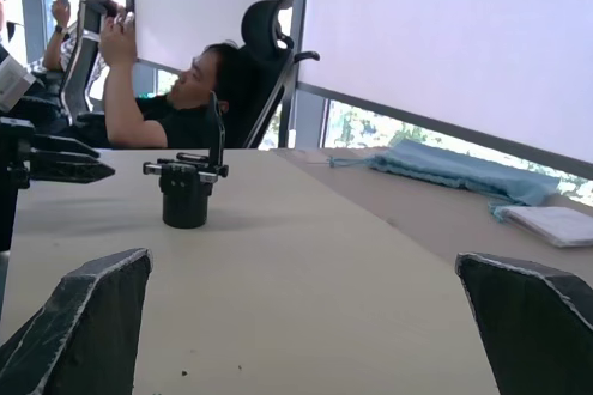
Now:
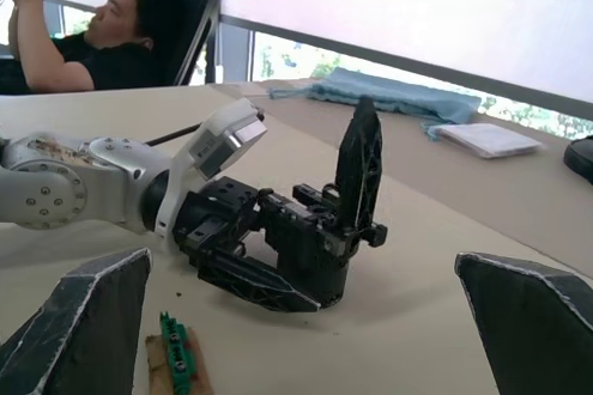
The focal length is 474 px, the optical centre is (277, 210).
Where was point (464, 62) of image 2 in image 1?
[543, 140]
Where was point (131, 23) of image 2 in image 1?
[209, 87]
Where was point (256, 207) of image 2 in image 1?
moved
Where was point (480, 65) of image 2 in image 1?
[562, 144]
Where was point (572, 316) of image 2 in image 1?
on the gripper
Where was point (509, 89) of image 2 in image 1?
out of view
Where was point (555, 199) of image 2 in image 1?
out of view
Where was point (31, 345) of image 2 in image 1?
on the gripper
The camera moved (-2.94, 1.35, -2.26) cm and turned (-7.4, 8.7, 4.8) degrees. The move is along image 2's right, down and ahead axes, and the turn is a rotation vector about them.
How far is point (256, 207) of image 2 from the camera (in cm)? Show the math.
Match in image 1: it moved, so can't triangulate
Estimated depth ≈ 31.0 cm
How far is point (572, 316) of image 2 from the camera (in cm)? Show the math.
Match in image 1: it moves with the camera, so can't triangulate
Estimated depth ≈ 6.9 cm
